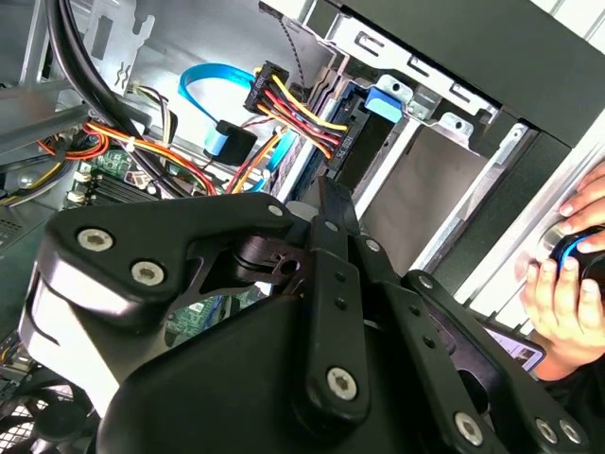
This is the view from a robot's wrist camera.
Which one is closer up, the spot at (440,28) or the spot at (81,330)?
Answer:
The spot at (81,330)
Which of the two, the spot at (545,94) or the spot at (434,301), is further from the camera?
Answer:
The spot at (545,94)
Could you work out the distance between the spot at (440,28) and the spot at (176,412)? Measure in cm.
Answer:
15.7 cm
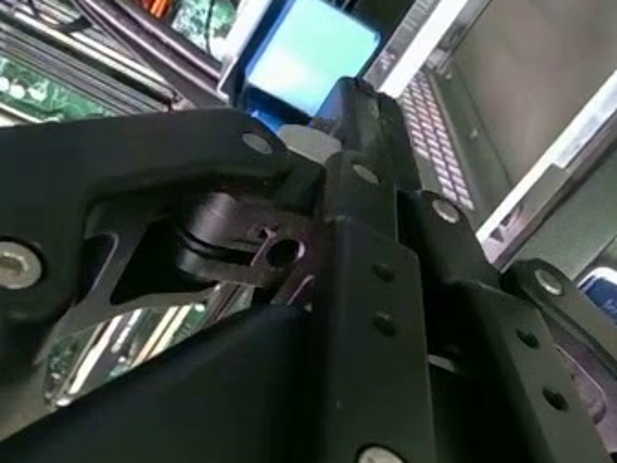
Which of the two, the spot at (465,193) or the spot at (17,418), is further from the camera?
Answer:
The spot at (465,193)
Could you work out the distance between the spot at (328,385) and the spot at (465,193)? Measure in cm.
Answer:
16.5 cm
